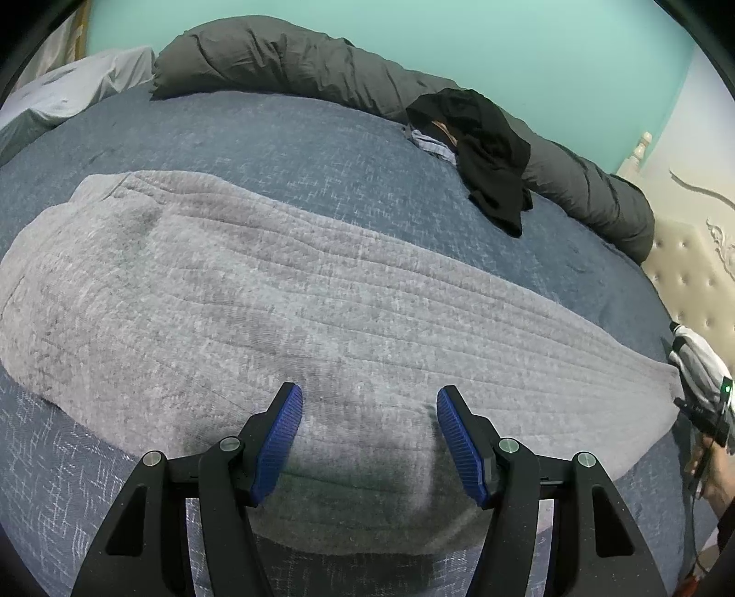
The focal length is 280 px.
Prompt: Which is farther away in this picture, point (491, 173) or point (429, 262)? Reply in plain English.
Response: Between point (429, 262) and point (491, 173), the one that lies farther from the camera is point (491, 173).

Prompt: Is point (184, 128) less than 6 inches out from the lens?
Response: No.

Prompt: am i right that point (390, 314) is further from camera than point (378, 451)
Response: Yes.

